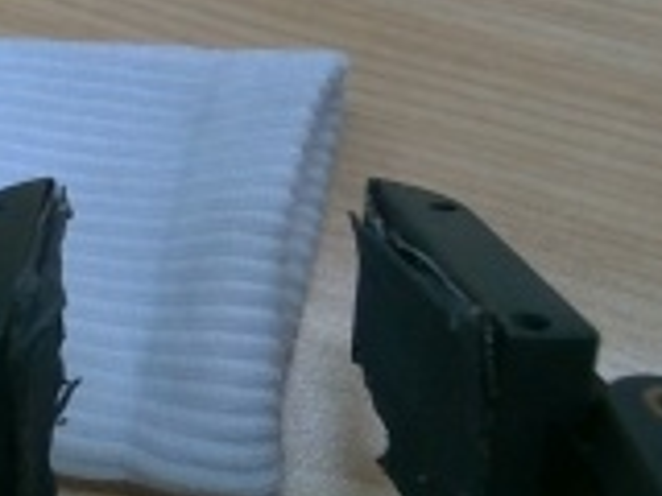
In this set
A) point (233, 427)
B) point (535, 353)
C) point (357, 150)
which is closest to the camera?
point (535, 353)

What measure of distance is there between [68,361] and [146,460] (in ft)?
0.06

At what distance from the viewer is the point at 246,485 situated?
0.411 feet

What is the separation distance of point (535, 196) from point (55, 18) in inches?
3.45

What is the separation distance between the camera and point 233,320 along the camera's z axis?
13.6 cm

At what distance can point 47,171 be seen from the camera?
145 millimetres

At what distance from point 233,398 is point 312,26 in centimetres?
6.7

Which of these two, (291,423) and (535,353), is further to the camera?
(291,423)

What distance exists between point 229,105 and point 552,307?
8.1cm

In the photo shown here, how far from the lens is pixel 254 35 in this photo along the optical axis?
0.16 m

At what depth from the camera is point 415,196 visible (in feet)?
0.32

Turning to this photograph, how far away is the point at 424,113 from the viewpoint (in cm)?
15.3

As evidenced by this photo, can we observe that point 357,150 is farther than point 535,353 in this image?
Yes

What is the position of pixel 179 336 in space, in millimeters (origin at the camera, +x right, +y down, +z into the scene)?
(-23, 13, 135)

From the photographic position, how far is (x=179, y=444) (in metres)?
0.13

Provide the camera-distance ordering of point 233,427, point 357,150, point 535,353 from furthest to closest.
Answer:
point 357,150 → point 233,427 → point 535,353

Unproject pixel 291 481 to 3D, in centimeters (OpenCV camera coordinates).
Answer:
(-0.6, 3.3, 12.9)

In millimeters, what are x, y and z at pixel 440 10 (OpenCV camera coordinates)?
(18, -41, 161)

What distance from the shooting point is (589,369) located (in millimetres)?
76

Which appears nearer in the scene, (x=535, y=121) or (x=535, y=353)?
(x=535, y=353)

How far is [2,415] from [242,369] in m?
0.07

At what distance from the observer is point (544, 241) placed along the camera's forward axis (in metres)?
0.14
